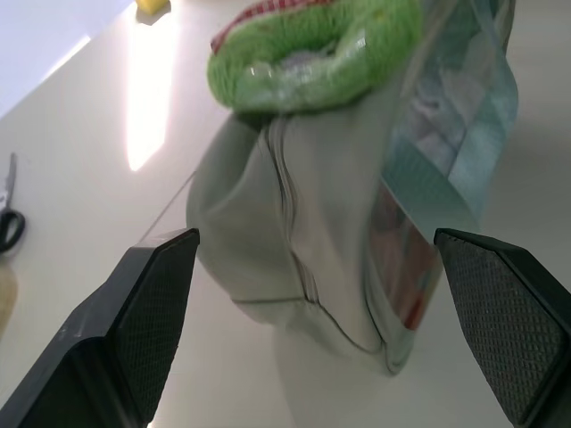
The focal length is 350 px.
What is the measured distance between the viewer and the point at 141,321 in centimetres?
6.7

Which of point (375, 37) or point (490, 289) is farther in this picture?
point (375, 37)

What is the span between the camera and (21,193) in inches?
16.76

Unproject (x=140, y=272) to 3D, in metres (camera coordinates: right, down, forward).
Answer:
(-0.029, 0.011, 0.070)

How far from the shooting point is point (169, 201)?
350 mm

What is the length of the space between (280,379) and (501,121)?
21.1 centimetres

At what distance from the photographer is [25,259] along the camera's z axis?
0.360 m

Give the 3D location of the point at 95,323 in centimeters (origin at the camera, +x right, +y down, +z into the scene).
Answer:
(-3.2, 1.8, 6.0)

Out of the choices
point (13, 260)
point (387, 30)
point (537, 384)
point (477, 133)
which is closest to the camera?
point (537, 384)

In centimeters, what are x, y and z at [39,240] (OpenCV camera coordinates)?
(-26.1, 2.7, 37.0)

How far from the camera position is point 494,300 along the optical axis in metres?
0.076

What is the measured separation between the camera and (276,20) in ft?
0.409

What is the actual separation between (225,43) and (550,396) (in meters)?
0.136

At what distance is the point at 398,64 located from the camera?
0.371 feet

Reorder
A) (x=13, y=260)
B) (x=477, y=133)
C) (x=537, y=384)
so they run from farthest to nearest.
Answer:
(x=13, y=260), (x=477, y=133), (x=537, y=384)

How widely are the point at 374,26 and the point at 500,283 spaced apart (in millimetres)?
84

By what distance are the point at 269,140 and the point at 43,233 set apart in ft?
1.201

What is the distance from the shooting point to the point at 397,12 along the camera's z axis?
109 mm

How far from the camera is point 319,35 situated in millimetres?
122

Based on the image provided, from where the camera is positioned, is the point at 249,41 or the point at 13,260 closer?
the point at 249,41

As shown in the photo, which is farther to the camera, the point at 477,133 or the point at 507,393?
the point at 477,133

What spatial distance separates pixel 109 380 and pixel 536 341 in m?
0.076

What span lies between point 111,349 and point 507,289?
76mm
